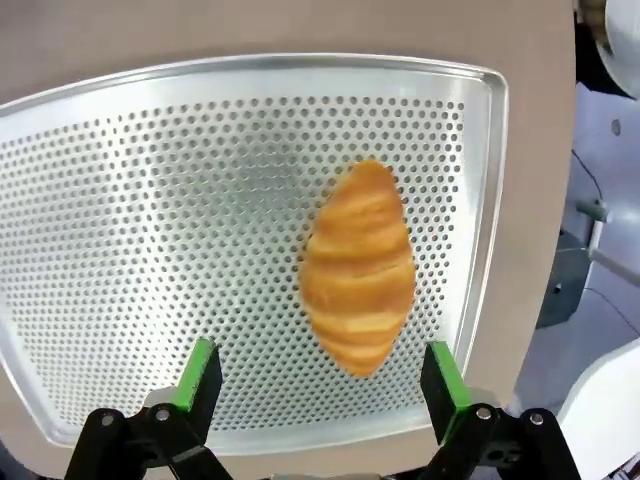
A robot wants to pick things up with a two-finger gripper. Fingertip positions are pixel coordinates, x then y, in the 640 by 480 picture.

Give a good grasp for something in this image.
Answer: [[282, 271], [418, 281]]

